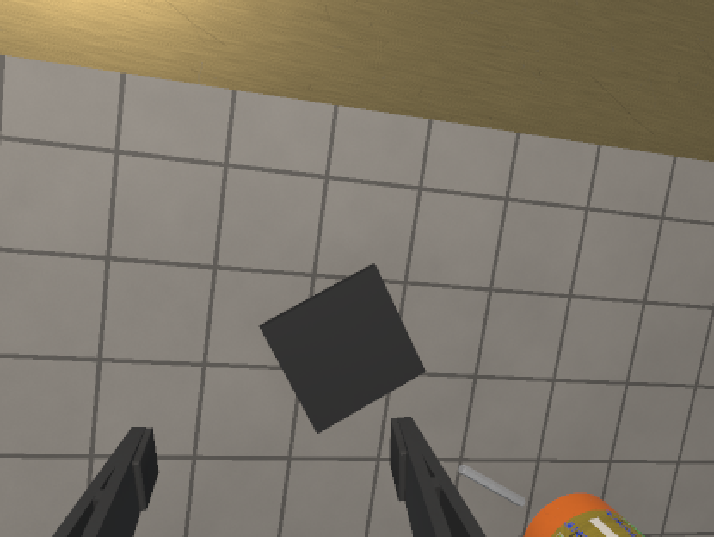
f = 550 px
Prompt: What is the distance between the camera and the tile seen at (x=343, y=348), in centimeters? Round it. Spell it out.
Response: twenty-seven centimetres

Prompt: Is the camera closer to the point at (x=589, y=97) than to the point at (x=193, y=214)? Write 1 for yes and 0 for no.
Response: 0

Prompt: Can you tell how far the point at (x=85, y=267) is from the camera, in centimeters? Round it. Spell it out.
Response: twenty-three centimetres

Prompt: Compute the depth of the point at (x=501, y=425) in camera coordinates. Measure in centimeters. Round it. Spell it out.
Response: thirty-one centimetres

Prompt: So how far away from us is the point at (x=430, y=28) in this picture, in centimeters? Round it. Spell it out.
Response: twenty-five centimetres

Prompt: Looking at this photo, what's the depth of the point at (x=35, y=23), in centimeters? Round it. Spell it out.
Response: twenty centimetres

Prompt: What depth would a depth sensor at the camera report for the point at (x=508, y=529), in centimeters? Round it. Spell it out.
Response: thirty-three centimetres

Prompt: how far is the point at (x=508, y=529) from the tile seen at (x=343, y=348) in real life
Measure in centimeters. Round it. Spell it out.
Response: fifteen centimetres

